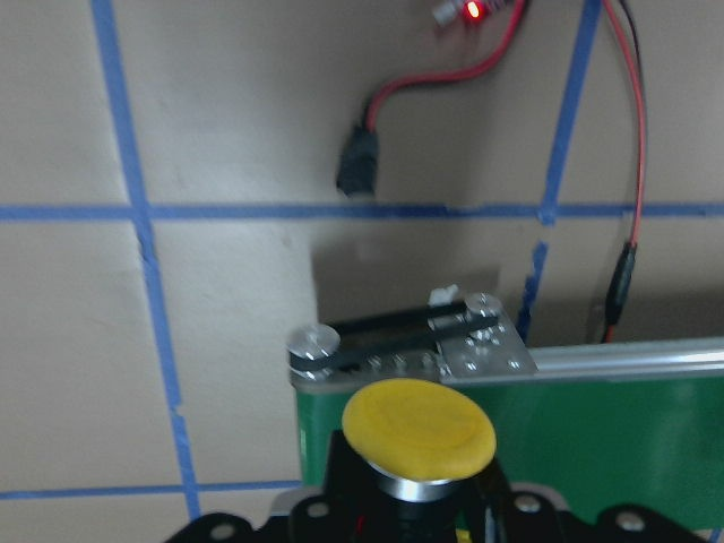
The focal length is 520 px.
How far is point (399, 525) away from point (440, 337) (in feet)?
0.563

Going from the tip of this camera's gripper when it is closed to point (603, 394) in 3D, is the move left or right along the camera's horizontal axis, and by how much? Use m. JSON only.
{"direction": "right", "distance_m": 0.119}

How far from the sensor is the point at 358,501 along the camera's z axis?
0.130 metres

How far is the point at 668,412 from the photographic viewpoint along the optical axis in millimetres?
297

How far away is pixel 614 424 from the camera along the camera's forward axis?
0.979ft

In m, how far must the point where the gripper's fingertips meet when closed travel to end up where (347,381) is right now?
0.121

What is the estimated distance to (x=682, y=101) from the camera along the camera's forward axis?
0.293m

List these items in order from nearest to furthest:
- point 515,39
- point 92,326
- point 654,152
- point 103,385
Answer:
point 515,39
point 654,152
point 92,326
point 103,385

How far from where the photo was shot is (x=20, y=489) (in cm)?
40.0

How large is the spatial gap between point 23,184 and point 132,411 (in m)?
0.170

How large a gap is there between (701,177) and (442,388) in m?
0.257

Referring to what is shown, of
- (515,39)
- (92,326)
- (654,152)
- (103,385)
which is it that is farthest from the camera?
(103,385)

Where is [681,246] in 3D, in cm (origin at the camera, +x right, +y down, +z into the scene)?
(20.5, -1.8, 33.9)

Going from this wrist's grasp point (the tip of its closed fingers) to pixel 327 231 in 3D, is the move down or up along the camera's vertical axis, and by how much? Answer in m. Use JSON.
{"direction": "up", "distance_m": 0.083}

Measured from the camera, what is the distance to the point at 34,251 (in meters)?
0.306

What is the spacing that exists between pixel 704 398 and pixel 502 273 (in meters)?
0.131

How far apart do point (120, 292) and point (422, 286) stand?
0.618 feet

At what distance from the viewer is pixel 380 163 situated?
29.6cm

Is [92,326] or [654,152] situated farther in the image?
[92,326]

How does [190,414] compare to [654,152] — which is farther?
[190,414]

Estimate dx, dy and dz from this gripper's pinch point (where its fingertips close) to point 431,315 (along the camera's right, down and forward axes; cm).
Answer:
(2.6, -3.4, 14.2)

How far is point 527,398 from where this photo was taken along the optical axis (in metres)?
0.287

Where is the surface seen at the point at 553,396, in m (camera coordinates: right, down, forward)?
(0.104, 0.067, 0.288)

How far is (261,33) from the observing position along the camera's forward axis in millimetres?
259

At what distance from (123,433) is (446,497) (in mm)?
322

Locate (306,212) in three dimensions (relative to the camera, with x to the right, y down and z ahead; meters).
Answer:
(-0.035, -0.036, 0.307)
